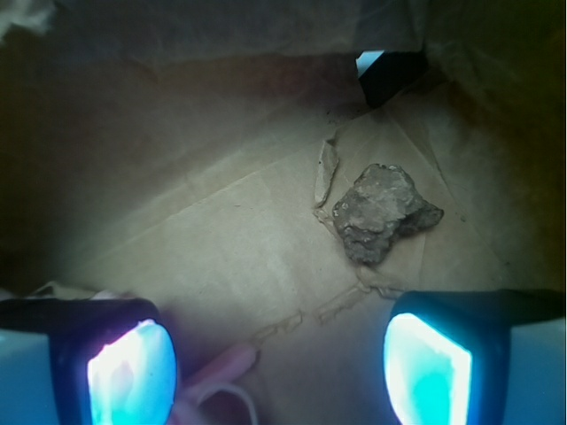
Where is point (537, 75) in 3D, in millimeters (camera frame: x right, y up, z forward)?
(75, 40, 73)

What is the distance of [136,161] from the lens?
0.119m

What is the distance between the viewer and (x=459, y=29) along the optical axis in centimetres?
7.2

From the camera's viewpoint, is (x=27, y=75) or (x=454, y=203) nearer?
(x=27, y=75)

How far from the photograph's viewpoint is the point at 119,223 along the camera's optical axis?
123 millimetres

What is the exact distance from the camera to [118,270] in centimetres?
11.8

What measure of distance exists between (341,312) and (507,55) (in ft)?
0.319

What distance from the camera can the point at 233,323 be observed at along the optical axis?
111mm

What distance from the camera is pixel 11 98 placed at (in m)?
0.078

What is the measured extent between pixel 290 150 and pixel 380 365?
0.093 m

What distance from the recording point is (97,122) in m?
0.102

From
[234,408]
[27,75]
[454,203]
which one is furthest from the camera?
[454,203]

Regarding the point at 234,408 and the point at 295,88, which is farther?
the point at 295,88

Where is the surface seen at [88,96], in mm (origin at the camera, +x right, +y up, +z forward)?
(-61, 40, 93)

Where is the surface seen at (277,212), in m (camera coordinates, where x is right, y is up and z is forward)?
(0.003, 0.002, 0.122)

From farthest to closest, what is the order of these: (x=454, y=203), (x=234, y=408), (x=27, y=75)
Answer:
(x=454, y=203)
(x=234, y=408)
(x=27, y=75)

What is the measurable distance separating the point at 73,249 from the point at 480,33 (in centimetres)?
16.1

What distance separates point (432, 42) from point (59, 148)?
0.414ft

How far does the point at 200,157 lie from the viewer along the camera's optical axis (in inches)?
5.01

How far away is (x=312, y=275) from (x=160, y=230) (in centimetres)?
6.5

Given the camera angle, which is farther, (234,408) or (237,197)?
(237,197)

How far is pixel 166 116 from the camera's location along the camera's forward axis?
0.371 feet

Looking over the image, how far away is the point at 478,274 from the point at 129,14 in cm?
15.1
